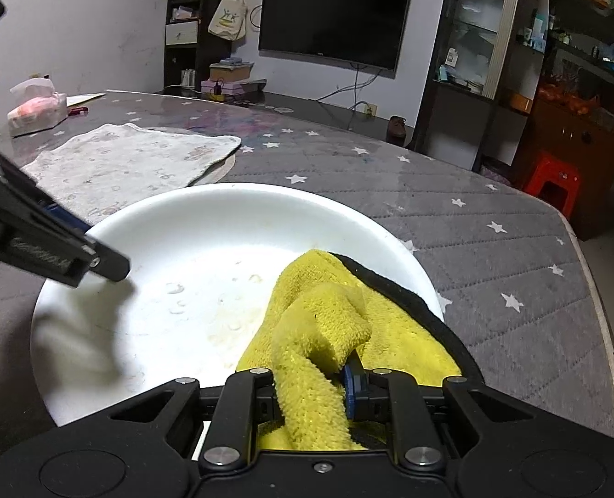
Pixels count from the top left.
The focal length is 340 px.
Question: Which is farther from the spot the photo was taken from, the spot at pixel (x=65, y=170) or the yellow cloth at pixel (x=323, y=325)?
Answer: The spot at pixel (x=65, y=170)

Question: Which is farther from the spot the photo was taken from, the bowl at pixel (x=213, y=229) or the spot at pixel (x=206, y=399)?
Answer: The bowl at pixel (x=213, y=229)

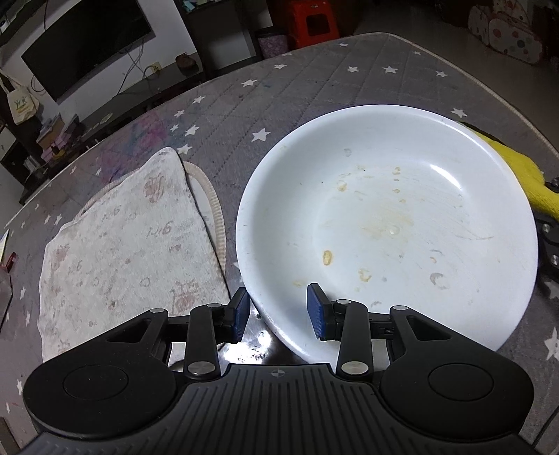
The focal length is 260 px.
Question: Which is farther from the spot the photo was taken from, the white bowl at pixel (x=388, y=228) or the grey starred table at pixel (x=314, y=77)?
Answer: The grey starred table

Question: Which is farther from the spot the photo was taken from, the spot at pixel (x=92, y=153) or the pale towel at pixel (x=119, y=245)?
Answer: The spot at pixel (x=92, y=153)

